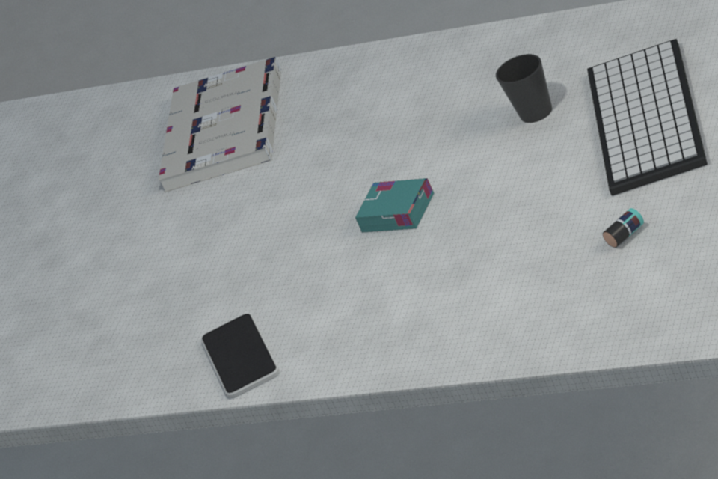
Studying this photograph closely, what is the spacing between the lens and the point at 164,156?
13.082 ft

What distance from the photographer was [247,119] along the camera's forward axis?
3985mm

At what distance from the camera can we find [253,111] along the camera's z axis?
3.996 meters

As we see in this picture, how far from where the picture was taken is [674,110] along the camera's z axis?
3.608 m

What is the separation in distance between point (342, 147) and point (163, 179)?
272mm

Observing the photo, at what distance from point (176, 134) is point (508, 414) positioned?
29.69 inches

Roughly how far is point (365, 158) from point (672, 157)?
498 millimetres

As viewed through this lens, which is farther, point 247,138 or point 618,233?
point 247,138

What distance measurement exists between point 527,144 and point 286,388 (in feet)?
1.675

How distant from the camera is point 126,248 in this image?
3873 millimetres

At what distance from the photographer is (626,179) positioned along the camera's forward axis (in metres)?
3.529

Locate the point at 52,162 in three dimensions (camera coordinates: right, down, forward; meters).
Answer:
(-0.464, -0.116, 4.143)

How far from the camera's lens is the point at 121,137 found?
13.541 ft

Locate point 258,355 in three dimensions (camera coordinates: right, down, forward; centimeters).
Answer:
(-13.0, 15.0, 353.1)

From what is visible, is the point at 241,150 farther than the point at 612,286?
Yes

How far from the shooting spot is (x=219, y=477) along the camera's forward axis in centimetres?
452.5

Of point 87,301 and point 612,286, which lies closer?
point 612,286
